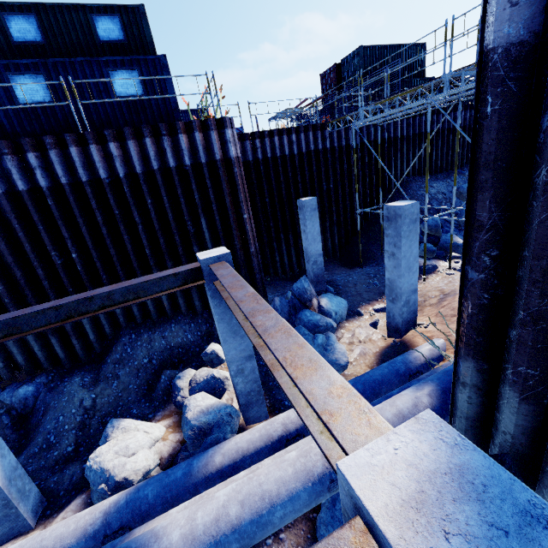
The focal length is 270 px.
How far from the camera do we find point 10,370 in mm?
8555

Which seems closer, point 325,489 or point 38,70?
point 325,489

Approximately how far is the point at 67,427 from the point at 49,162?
719cm

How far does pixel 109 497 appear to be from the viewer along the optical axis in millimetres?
5316

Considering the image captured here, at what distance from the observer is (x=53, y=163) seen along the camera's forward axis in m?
7.59

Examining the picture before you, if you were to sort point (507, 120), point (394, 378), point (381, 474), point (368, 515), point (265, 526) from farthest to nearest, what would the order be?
point (394, 378), point (265, 526), point (507, 120), point (381, 474), point (368, 515)

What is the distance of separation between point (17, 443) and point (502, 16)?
12.2 metres

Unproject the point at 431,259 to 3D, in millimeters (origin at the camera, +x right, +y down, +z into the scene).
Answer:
(7956, -759, 13875)

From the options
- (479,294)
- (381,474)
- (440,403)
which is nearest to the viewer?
(381,474)

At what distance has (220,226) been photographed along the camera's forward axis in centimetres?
980

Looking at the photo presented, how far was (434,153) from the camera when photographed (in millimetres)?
17891

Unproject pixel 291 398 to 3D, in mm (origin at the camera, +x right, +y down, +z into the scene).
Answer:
(152, 1076, 2367)

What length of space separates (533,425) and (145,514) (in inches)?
226

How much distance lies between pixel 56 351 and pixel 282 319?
31.3 ft

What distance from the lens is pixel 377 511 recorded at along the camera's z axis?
1.11m

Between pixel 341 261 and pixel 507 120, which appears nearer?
pixel 507 120

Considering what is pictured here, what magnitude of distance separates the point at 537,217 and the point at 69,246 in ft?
33.6

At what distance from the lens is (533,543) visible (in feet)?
3.12

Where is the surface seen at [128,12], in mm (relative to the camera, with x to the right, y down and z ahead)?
(-5856, -10554, 11055)

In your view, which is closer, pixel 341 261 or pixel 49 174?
pixel 49 174

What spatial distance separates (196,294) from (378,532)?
968cm

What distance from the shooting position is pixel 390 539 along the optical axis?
1.02 m

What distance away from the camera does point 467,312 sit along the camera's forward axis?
10.3 feet
